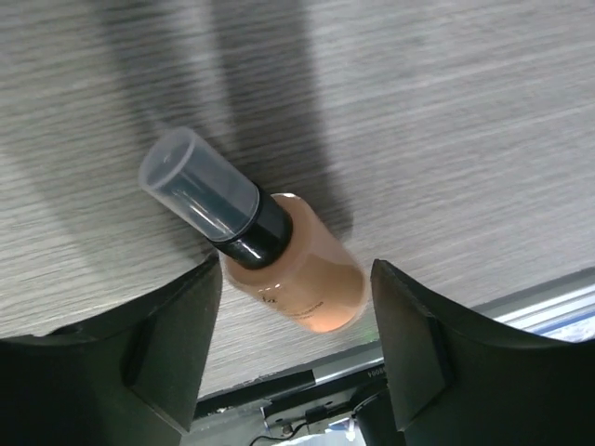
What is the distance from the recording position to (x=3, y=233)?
112 millimetres

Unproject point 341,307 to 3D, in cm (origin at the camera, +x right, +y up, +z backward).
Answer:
(1.7, -3.3, -14.2)

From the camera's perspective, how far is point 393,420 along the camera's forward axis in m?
0.28

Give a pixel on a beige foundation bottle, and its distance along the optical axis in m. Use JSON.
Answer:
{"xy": [293, 273], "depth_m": 0.120}

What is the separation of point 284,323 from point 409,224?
8.6 cm

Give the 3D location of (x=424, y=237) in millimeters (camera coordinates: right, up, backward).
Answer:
(63, -7, -182)

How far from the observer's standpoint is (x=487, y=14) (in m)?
0.11

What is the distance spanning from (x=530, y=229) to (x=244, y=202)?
0.18 m

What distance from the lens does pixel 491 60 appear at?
0.402 ft

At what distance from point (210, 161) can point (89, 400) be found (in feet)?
0.21

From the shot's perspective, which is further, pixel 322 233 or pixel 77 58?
pixel 322 233

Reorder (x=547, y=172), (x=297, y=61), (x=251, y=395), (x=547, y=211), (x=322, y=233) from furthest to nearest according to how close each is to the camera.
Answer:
(x=251, y=395), (x=547, y=211), (x=547, y=172), (x=322, y=233), (x=297, y=61)

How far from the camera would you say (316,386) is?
10.81 inches

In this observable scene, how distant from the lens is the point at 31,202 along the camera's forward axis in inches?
4.25

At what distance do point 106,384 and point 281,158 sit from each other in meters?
0.08

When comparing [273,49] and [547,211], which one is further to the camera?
[547,211]

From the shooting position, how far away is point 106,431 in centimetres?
7.0

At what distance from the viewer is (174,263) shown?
14.3cm
